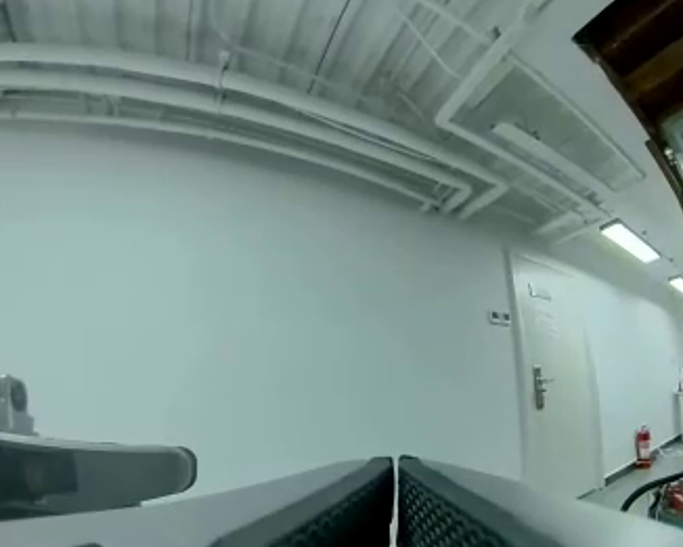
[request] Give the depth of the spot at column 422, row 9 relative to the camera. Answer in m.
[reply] 1.25
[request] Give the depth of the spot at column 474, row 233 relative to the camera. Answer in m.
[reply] 2.25
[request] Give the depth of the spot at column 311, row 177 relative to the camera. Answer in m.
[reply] 1.95
